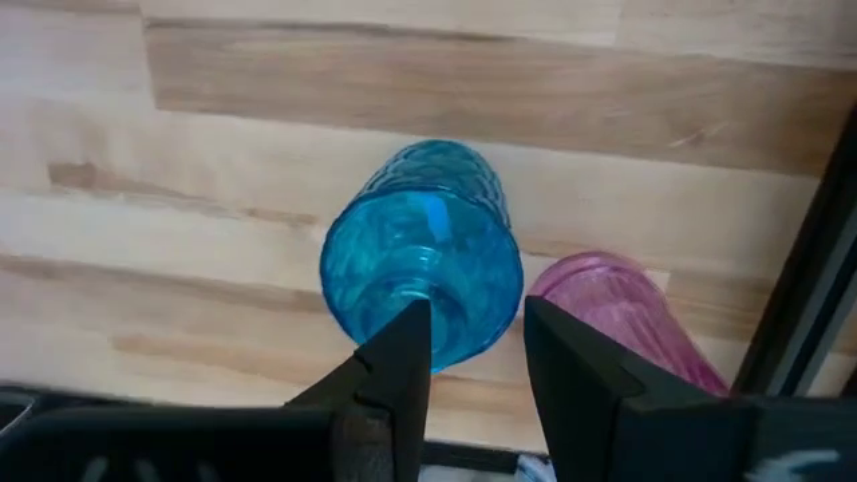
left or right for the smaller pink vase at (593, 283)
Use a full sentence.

Measured against the claw, the smaller pink vase at (593, 283) lies right.

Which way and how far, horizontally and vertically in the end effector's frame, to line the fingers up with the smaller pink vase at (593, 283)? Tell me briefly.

Move 0.062 metres right and 0.033 metres down.

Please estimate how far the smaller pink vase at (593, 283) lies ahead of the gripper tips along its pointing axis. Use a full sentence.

The smaller pink vase at (593, 283) lies ahead of the gripper tips, along the gripper axis, by 0.087 metres.

